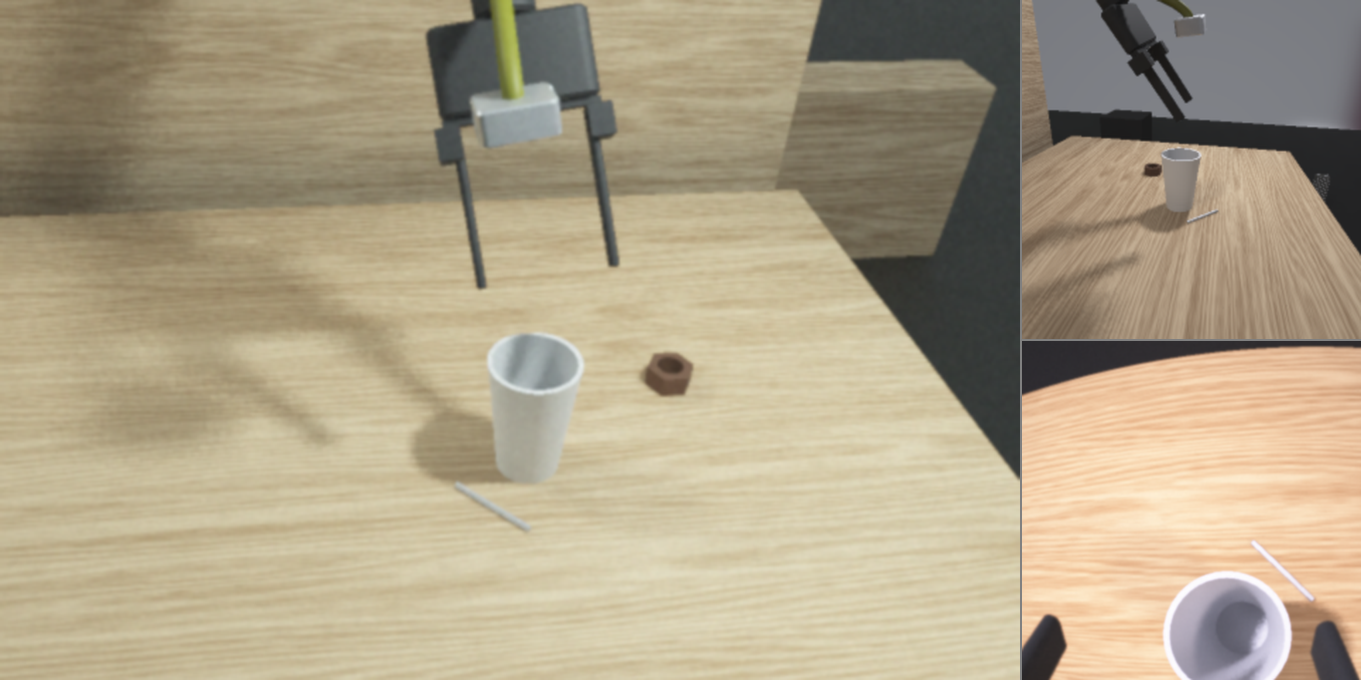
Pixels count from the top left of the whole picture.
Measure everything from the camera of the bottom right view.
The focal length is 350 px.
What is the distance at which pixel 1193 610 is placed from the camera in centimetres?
22.3

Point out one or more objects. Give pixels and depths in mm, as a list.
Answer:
- cup [1227, 635]: 280 mm

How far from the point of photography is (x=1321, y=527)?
0.292 metres

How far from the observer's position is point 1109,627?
1.019 feet

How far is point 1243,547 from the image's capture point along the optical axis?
11.93 inches

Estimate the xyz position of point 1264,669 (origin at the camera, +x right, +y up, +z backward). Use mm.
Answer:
(44, -97, -193)

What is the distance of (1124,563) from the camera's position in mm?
325

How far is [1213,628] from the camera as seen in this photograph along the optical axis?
0.276m

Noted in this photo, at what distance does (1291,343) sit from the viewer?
130.0cm

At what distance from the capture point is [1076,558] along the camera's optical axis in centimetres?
33.9

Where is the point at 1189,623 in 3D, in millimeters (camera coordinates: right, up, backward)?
(-2, -76, -223)
